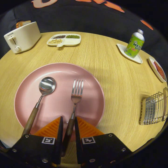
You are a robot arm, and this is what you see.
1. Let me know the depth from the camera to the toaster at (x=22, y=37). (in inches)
7.1 in
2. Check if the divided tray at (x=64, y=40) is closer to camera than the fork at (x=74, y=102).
no
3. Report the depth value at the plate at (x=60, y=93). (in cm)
17.5 cm
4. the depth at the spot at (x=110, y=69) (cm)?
24.1 cm
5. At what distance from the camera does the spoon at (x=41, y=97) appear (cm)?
15.4 cm
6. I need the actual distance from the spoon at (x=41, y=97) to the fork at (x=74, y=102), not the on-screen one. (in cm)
8.0 cm
